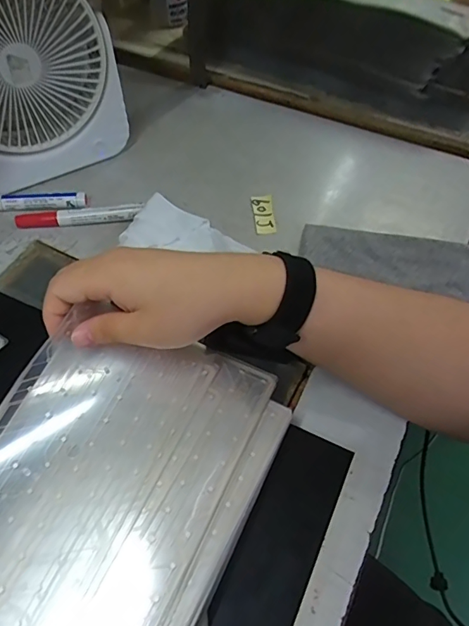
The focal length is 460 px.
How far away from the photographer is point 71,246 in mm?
460

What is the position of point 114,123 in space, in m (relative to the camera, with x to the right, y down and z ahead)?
(-0.135, -0.212, 0.512)

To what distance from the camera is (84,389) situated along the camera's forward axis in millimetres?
327

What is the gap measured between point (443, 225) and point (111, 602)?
455 millimetres

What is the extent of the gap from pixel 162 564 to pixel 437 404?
0.694ft

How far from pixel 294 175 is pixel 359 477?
1.120 ft

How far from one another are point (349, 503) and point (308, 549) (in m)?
0.043

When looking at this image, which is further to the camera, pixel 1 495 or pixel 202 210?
pixel 202 210

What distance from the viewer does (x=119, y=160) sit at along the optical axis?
1.764ft

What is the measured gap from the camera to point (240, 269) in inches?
11.72

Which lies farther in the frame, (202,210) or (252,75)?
(252,75)

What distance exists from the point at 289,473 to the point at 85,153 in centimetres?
40.5

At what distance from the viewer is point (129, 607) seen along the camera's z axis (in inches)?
9.73

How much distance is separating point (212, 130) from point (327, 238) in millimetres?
223

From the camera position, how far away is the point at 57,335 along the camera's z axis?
1.033ft

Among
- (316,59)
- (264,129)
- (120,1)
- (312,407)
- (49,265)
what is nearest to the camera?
(312,407)

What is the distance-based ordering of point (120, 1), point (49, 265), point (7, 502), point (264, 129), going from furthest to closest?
point (120, 1)
point (264, 129)
point (49, 265)
point (7, 502)

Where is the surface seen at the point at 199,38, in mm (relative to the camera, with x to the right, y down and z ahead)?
(-46, -351, 595)

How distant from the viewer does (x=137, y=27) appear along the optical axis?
29.39 inches

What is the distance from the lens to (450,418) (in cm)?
33.4

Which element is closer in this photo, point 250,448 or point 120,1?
point 250,448

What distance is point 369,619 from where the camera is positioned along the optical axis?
0.503 metres

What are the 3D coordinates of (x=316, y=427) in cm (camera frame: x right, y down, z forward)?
(6.2, 8.7, 35.4)
